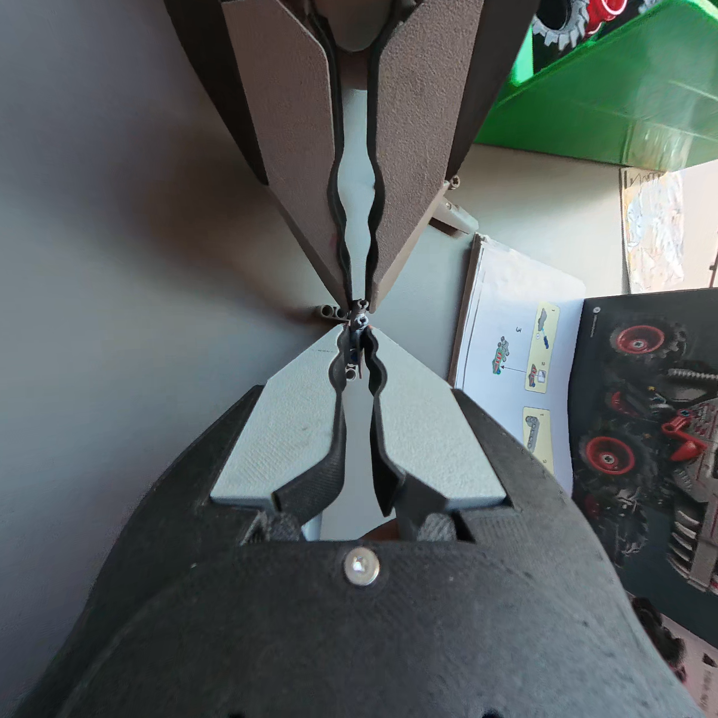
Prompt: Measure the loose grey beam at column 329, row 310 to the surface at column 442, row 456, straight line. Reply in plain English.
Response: Around 10.5 centimeters.

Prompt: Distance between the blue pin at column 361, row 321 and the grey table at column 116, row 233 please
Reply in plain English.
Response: That's roughly 10.6 centimeters.

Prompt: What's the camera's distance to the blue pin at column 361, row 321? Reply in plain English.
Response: Roughly 13.9 centimeters from the viewpoint.

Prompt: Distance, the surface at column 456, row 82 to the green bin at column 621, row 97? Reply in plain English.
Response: About 13.4 centimeters.

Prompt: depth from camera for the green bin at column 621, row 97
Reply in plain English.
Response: The depth is 14.9 centimeters.

